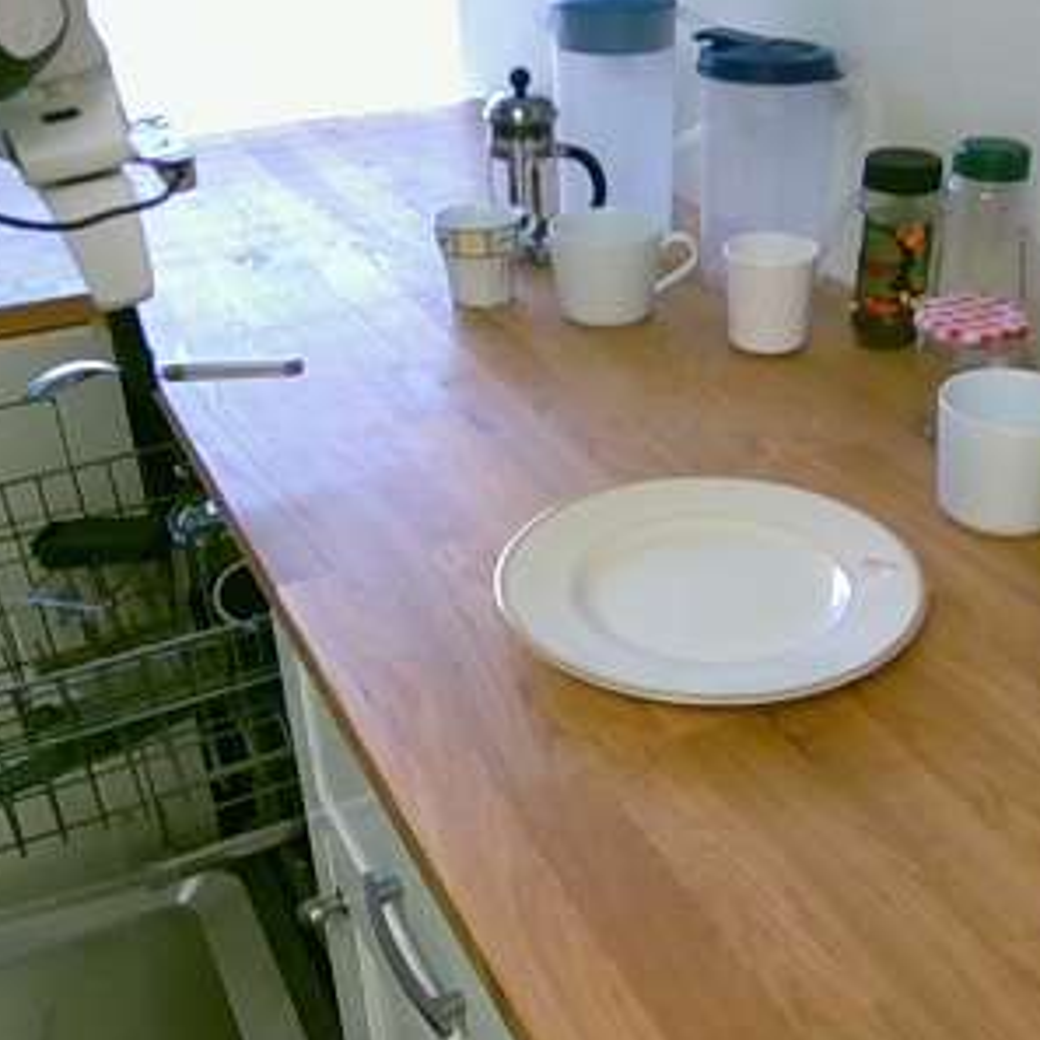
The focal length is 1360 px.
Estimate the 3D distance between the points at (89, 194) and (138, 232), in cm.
3.4
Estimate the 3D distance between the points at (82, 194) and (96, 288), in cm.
5.5
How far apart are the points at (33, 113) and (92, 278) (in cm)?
10.0
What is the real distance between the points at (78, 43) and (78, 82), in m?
0.02
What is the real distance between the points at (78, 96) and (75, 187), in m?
0.06
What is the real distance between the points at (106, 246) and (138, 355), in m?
0.14
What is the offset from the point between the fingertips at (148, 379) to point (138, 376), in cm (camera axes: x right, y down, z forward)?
-0.2, 0.0, -1.6
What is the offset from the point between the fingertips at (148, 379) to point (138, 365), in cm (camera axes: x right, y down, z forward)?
0.0, -0.6, -2.1
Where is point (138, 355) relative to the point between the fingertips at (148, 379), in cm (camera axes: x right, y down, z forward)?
0.2, -1.3, -2.7
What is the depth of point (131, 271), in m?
0.83
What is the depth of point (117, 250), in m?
0.82
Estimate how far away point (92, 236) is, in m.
0.81
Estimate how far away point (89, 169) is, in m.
0.80
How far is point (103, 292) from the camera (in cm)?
82.6
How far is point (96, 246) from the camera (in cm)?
81.3
